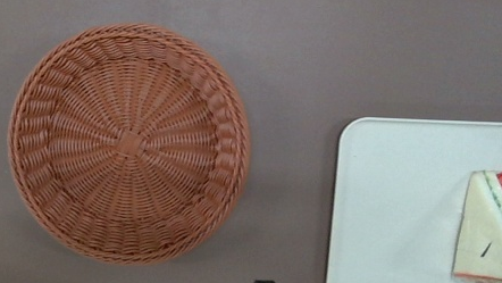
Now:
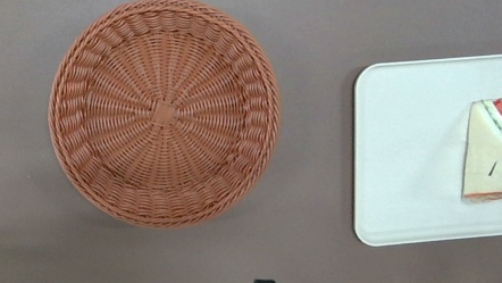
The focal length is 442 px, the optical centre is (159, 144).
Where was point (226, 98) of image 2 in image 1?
[197, 135]
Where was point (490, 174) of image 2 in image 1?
[482, 255]
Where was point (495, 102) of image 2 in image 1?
[499, 175]
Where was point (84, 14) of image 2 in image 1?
[62, 32]
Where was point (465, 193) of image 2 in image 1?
[455, 271]
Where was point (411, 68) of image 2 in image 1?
[405, 127]
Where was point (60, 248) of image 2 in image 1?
[12, 267]
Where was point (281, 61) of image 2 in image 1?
[261, 103]
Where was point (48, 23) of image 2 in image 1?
[24, 37]
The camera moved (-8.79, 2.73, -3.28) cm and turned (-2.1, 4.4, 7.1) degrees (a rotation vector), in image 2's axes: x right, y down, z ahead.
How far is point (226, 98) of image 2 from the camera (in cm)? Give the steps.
Match in image 1: (197, 135)
Lens distortion: small
With the camera's turn undone = (197, 135) rotated by (2.1, -4.4, -7.1) degrees = (161, 116)
Shift in x = 161 - 226 = -65 px
Pixels from centre = 161 - 159 = 2 px
Depth = (focal length * move right - pixels from centre * move ahead) / shift = (442 * (-8.79) - 2 * (-3.28)) / (-65) = (-3885.18 - (-6.56)) / (-65) = -3878.62 / (-65) = 59.7 cm
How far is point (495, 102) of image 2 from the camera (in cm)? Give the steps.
Match in image 1: (499, 175)
Lens distortion: small
With the camera's turn undone = (499, 175) rotated by (2.1, -4.4, -7.1) degrees = (448, 120)
Shift in x = 448 - 495 = -47 px
Pixels from centre = 448 - 159 = 289 px
Depth = (focal length * move right - pixels from centre * move ahead) / shift = (442 * (-8.79) - 289 * (-3.28)) / (-47) = (-3885.18 - (-947.92)) / (-47) = -2937.26 / (-47) = 62.5 cm
